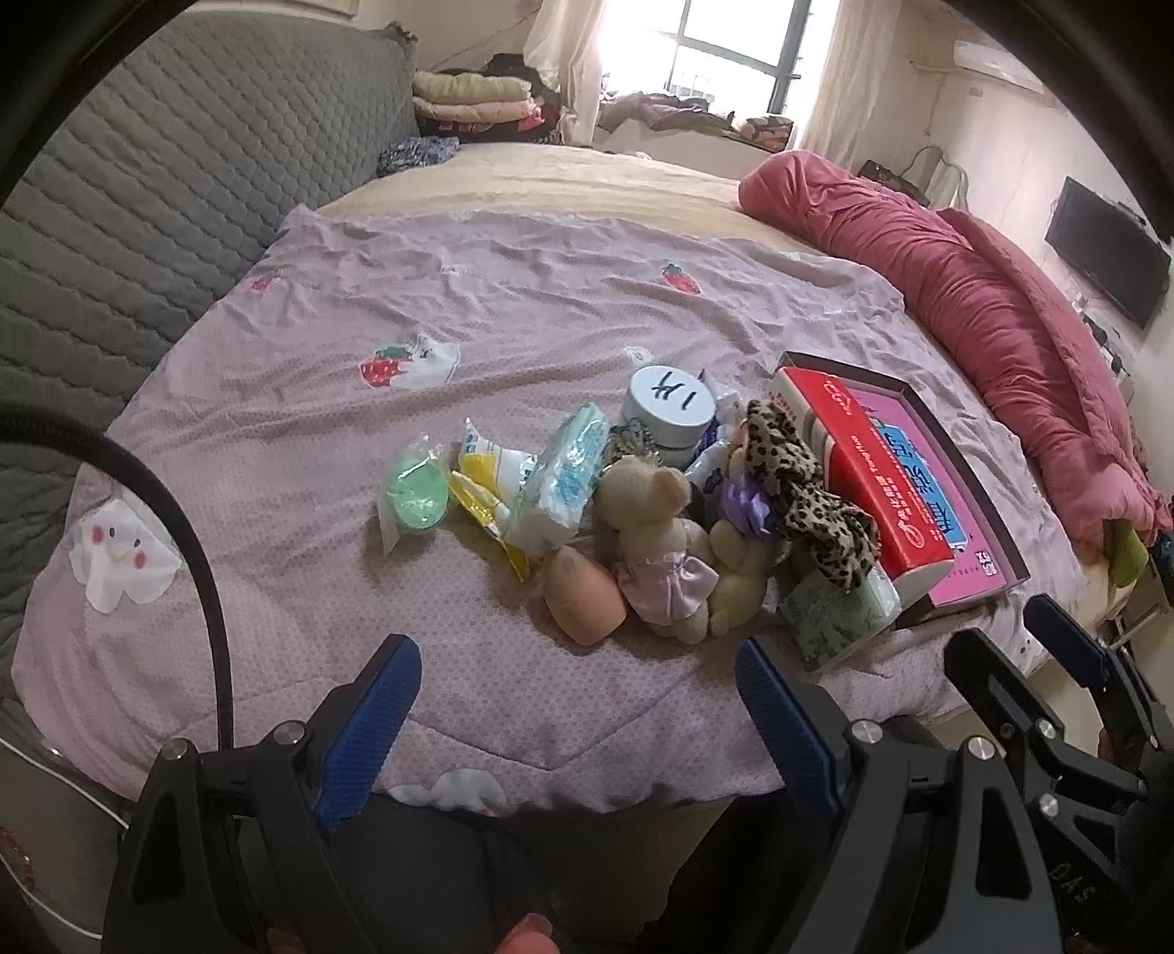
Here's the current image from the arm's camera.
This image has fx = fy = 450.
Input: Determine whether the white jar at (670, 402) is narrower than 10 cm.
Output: yep
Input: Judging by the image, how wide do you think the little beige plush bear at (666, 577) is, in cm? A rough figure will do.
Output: Best guess: 5 cm.
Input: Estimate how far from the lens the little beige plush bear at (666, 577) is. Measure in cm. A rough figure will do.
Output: Roughly 22 cm from the viewpoint.
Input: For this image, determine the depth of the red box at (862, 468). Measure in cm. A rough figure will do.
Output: Roughly 24 cm from the viewpoint.
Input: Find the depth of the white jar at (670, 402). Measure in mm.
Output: Roughly 230 mm from the viewpoint.
